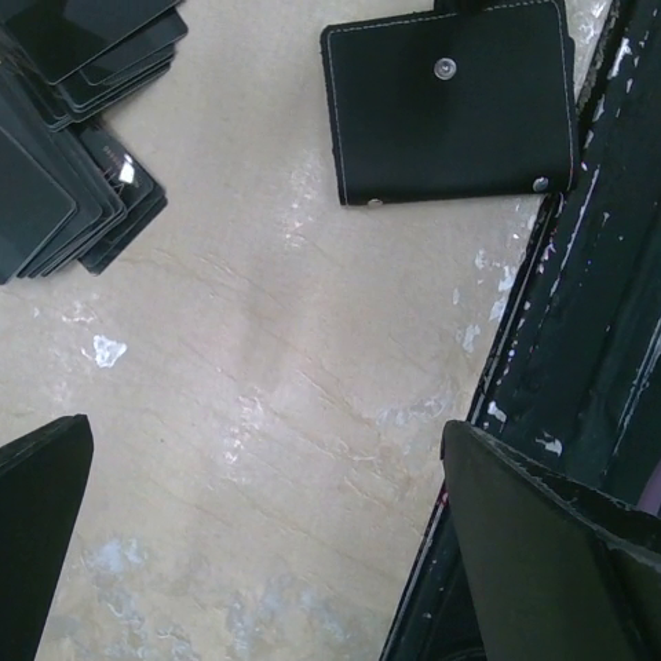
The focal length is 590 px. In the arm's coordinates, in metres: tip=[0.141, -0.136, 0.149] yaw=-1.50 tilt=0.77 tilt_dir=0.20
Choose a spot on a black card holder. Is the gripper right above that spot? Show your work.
Black card holder: pixel (450, 83)
Going straight down, the gripper lands at: (312, 360)
Error right in the picture: about 0.061 m
Error up in the picture: about 0.124 m
Picture right, in the arm's axes = (cos(yaw), sin(yaw)) = (cos(-1.50), sin(-1.50)) = (0.071, -0.997)
Picture up, in the arm's axes = (-sin(yaw), cos(yaw)) = (0.997, 0.071)
Move = error right * picture right + error up * picture up = 0.061 * (0.071, -0.997) + 0.124 * (0.997, 0.071) = (0.128, -0.052) m
Target = tip + move = (0.141, -0.136) + (0.128, -0.052) = (0.269, -0.188) m
Distance to move = sqrt(0.128^2 + (-0.052)^2) = 0.138 m
Lined up (within 0.02 m)? 0.138 >= 0.02, so no
